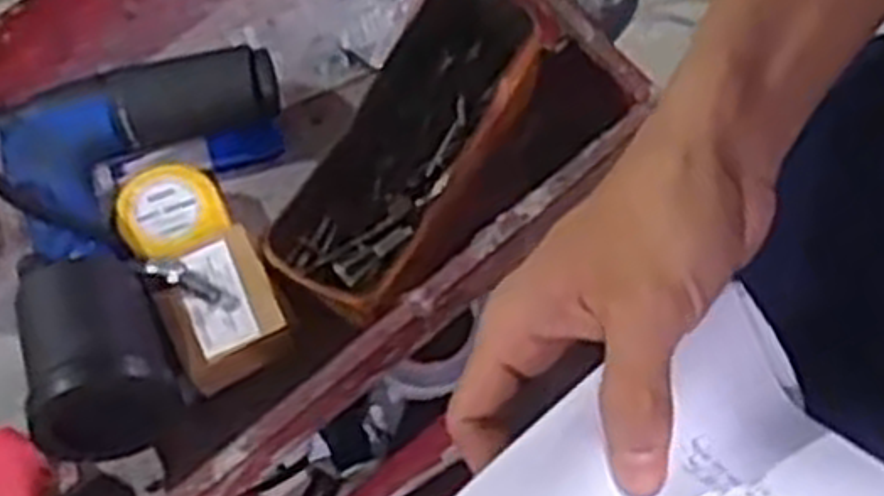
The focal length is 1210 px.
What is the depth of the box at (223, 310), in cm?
75.5
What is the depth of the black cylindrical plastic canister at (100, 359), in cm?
73.1
